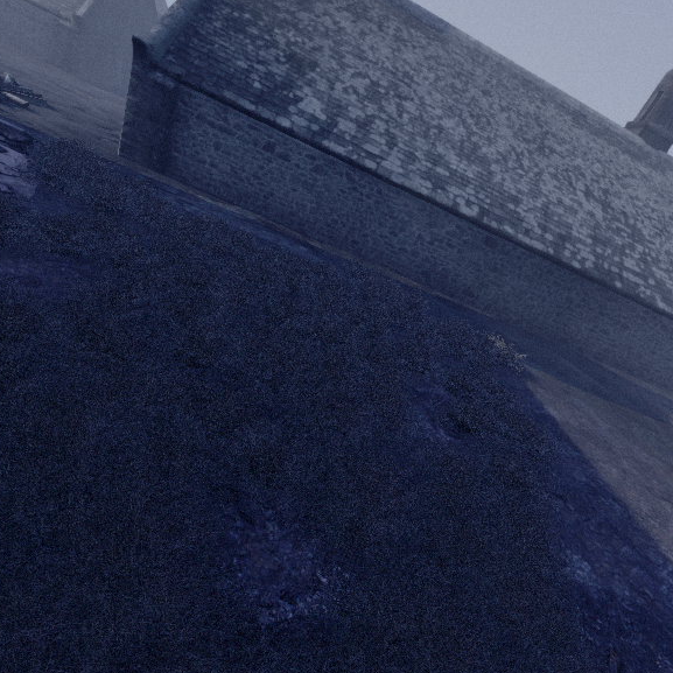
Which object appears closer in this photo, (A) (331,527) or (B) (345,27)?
(A) (331,527)

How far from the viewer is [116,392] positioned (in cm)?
335

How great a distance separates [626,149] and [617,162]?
1447 mm

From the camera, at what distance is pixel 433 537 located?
3709mm

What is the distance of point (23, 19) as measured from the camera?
77.2ft

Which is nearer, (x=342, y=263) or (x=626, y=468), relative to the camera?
(x=626, y=468)

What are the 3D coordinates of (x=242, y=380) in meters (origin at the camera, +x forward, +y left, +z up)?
(4.38, 1.12, -0.53)

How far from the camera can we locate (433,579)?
10.3 ft

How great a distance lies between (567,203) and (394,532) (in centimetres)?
1600

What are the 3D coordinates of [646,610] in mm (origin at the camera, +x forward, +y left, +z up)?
(4345, -3659, -3241)

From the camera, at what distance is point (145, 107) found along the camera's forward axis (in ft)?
37.7

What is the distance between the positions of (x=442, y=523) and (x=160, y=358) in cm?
336

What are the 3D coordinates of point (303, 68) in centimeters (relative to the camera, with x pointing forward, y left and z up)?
(1285, 112, 909)

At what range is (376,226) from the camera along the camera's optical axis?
44.1ft

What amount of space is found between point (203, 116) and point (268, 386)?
10932 mm

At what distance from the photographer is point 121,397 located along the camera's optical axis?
11.0 ft

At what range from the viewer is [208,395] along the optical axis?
3.87 meters

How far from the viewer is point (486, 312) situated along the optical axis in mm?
14907

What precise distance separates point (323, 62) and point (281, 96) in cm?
242

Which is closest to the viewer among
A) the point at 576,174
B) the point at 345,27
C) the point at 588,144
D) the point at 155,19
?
the point at 345,27

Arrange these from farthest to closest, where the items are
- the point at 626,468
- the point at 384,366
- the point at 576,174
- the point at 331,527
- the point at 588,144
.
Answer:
the point at 588,144 > the point at 576,174 > the point at 626,468 > the point at 384,366 > the point at 331,527

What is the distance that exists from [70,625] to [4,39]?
118ft

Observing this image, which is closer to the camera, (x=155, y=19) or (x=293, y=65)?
(x=293, y=65)
